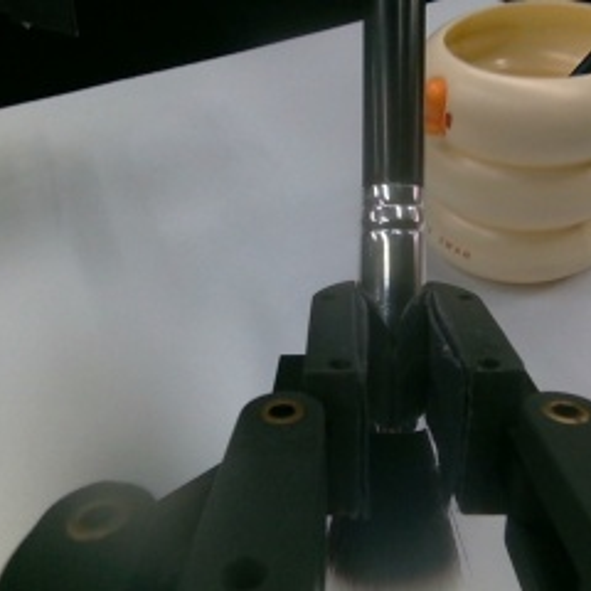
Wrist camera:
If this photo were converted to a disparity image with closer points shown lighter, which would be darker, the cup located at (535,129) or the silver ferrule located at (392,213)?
The cup.
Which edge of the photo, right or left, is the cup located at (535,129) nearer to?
Right.
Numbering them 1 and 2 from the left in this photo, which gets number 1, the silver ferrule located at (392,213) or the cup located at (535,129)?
The silver ferrule.
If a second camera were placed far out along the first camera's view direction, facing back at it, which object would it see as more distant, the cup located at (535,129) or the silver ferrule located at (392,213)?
The silver ferrule.
